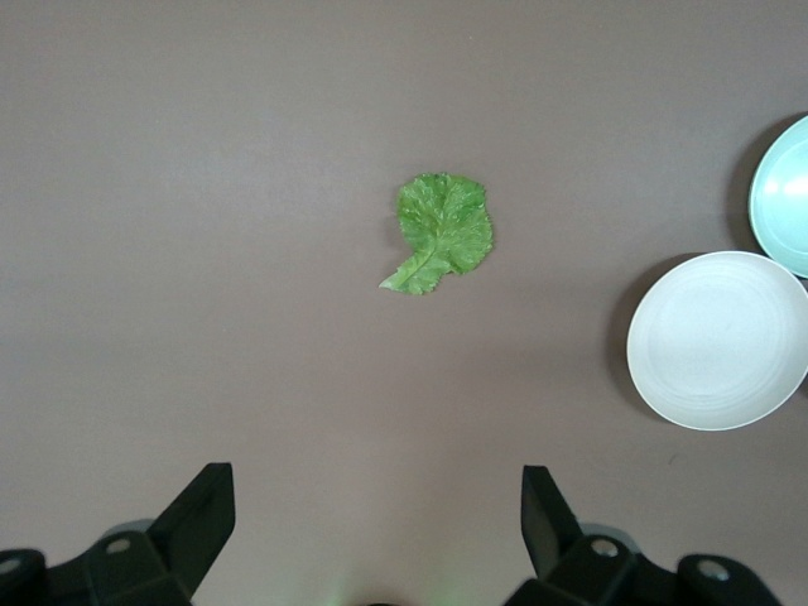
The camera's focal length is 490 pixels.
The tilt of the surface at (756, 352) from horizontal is 6 deg.
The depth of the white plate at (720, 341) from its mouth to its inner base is 2 centimeters.
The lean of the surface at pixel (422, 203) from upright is 85 deg.
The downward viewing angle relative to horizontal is 80 deg.
